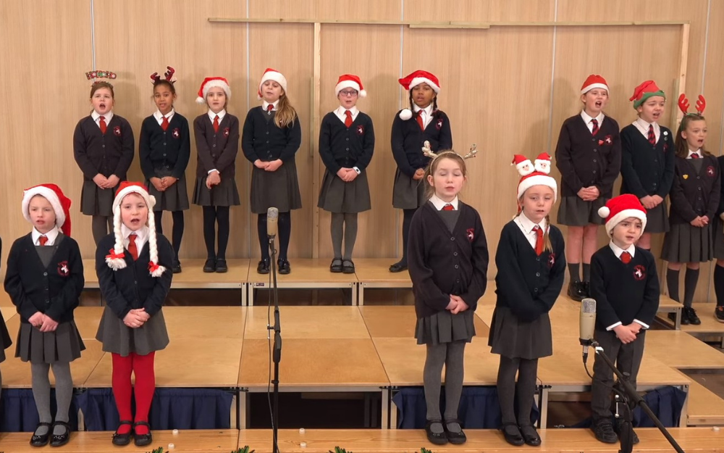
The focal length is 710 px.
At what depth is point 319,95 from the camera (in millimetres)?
5406

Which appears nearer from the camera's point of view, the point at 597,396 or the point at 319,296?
the point at 597,396

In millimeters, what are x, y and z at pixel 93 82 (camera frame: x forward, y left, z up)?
(5168, 1961, 1053)

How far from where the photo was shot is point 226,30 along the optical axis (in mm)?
5309

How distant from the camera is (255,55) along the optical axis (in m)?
5.35

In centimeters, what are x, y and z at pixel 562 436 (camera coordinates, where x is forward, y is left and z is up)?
(343, -97, -102)

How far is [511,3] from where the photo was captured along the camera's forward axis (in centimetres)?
542

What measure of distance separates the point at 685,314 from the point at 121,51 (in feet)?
14.9

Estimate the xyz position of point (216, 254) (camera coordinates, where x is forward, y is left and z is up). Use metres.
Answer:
(5.45, 1.12, -0.21)

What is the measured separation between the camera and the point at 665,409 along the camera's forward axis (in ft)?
12.0

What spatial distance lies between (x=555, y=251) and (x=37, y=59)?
4.04 metres

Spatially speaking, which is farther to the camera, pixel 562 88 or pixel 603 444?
pixel 562 88

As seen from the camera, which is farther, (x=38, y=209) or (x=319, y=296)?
(x=319, y=296)

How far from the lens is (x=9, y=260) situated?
3.18 meters

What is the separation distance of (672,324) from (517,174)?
1.58m

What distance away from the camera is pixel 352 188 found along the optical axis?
4984mm

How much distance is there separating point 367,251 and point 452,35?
1.80m

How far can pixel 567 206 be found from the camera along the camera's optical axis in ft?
16.4

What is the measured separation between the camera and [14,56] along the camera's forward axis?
204 inches

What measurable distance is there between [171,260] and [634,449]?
92.8 inches

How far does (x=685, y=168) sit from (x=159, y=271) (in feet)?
12.3
